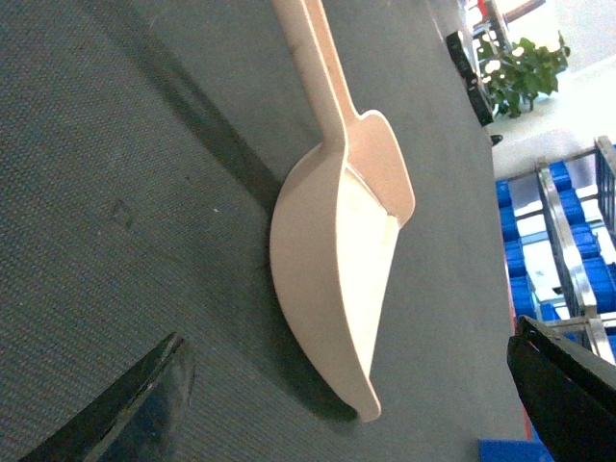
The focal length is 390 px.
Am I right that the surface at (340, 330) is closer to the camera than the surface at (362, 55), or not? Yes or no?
yes

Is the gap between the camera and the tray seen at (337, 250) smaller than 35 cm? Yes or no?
yes

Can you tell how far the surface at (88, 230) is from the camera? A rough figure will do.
16 cm

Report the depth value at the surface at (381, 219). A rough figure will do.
38 cm

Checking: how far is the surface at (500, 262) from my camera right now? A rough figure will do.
92 cm

